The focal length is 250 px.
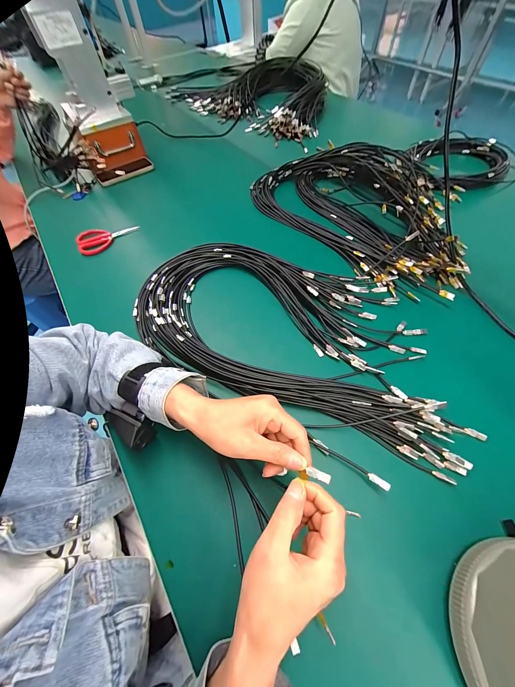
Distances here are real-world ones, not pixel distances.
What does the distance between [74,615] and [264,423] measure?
20.0 cm

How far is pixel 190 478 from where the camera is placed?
334 mm

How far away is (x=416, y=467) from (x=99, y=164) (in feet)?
3.35

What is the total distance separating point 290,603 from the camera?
0.17 meters

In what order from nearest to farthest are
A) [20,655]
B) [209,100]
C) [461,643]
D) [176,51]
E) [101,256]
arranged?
[20,655], [461,643], [101,256], [209,100], [176,51]

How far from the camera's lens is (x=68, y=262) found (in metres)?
0.80

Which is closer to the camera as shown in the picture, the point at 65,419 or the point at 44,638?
the point at 44,638

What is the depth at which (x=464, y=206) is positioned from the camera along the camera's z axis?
0.61 m

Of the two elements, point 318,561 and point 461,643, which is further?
point 461,643

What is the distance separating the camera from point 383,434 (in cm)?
33.1

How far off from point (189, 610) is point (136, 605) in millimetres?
59

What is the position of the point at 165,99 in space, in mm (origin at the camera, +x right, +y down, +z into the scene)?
(-429, -1138, 1185)

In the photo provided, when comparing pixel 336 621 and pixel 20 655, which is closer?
pixel 20 655

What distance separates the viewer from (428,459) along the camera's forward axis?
0.32 meters

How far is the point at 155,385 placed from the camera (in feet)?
0.92

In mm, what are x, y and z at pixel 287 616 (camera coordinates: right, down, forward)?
(20, 183, 170)

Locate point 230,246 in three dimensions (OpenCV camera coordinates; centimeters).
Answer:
(-5.5, -20.0, 52.3)

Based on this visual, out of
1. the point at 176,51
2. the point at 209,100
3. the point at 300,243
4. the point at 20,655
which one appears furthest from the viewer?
the point at 176,51

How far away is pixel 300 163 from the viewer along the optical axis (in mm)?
694

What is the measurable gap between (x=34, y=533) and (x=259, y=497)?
0.21 metres

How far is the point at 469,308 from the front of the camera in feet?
1.43

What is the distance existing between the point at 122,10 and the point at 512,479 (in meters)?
2.98

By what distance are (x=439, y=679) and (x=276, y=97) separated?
161.7 centimetres
